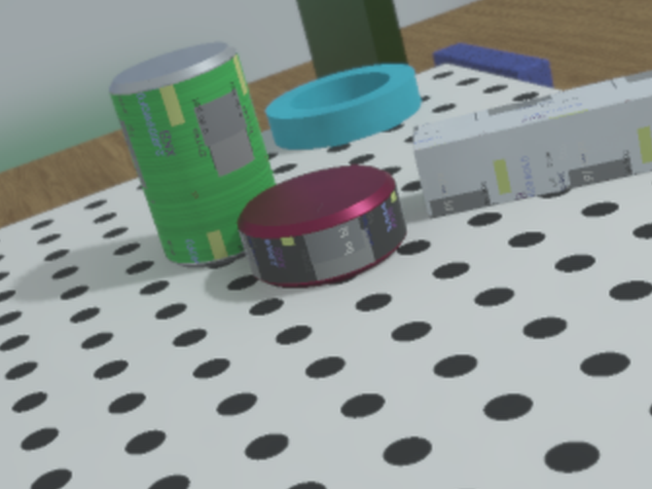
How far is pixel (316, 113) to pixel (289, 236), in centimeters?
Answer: 24.2
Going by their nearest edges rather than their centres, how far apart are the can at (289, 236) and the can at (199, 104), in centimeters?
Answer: 0.5
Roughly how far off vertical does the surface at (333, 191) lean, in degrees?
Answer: 90
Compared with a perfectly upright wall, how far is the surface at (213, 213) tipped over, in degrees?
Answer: 0
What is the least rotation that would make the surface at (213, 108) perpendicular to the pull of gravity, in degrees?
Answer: 90
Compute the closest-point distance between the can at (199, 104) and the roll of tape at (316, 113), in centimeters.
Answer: 11.5
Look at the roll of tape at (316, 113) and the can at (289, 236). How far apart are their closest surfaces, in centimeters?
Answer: 15.2
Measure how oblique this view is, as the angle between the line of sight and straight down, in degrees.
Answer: 69
